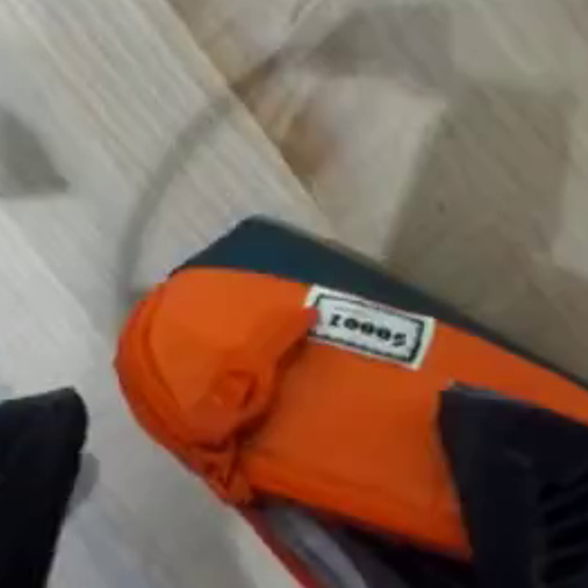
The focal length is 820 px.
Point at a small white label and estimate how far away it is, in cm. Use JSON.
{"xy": [362, 326], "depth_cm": 23.3}
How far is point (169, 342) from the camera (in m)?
0.227
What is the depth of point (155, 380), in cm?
22.2
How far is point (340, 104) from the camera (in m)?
0.256
